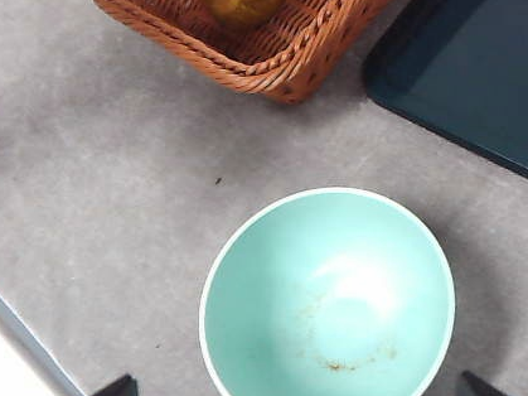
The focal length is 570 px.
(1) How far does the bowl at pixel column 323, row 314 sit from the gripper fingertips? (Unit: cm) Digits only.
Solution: 19.3
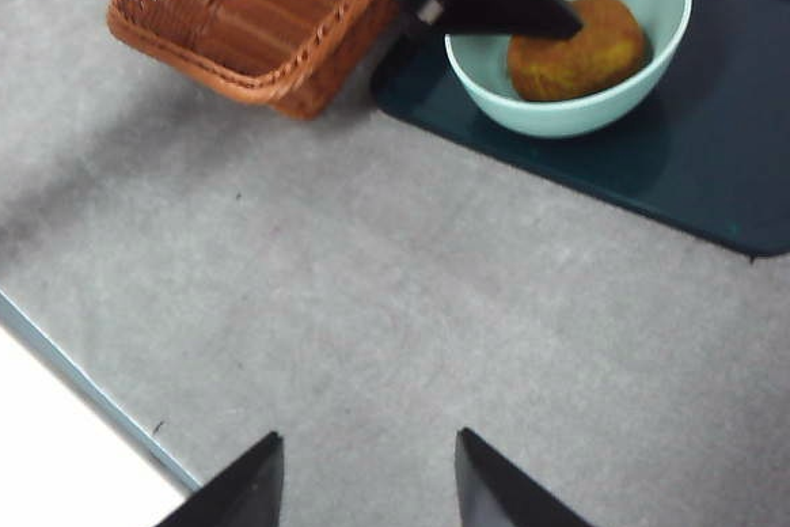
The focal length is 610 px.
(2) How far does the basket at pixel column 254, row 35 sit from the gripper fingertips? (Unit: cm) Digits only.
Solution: 41.2
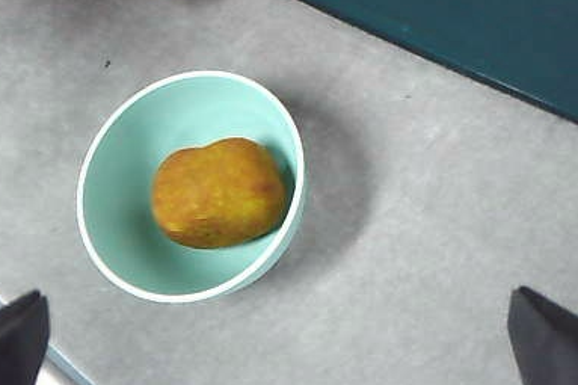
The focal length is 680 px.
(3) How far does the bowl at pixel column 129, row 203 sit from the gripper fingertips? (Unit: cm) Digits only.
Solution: 26.3
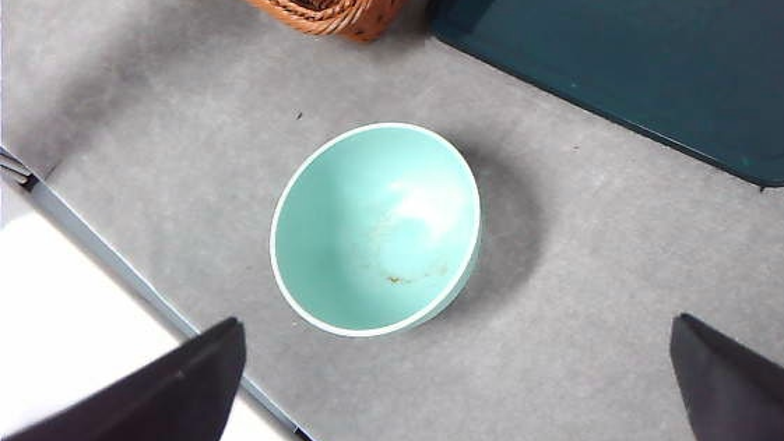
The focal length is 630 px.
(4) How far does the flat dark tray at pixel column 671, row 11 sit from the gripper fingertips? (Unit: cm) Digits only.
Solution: 33.2
